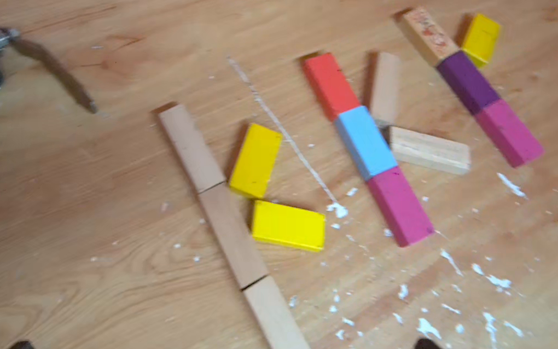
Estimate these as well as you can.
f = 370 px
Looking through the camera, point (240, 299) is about 288 mm away.
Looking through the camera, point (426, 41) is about 409 mm away.
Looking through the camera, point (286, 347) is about 274 mm away.
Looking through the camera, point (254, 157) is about 314 mm away.
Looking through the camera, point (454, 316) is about 328 mm away.
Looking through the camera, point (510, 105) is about 421 mm away.
